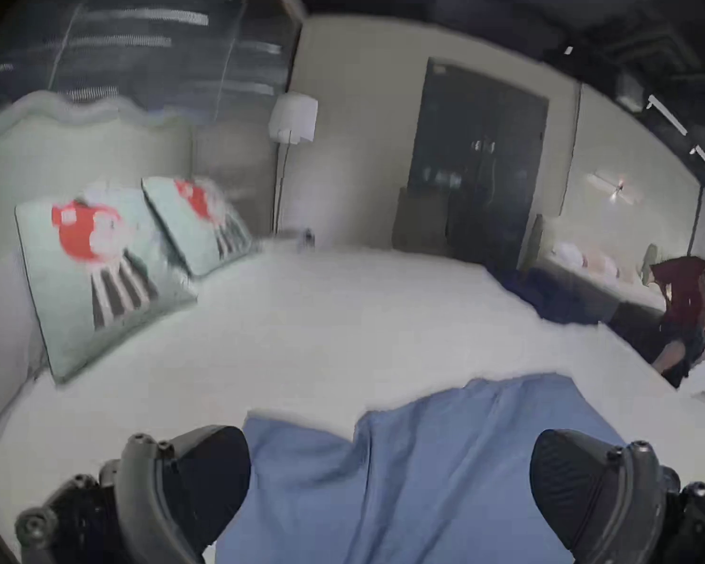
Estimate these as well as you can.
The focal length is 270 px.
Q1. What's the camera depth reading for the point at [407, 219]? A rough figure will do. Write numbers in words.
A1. one hundred eighty-four centimetres

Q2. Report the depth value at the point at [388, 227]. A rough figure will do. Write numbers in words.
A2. two hundred seventy-four centimetres

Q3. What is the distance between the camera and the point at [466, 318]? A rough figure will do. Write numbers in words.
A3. sixty-eight centimetres

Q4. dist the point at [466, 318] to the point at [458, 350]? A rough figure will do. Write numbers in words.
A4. eighteen centimetres

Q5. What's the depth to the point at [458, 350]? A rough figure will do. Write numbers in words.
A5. fifty-three centimetres

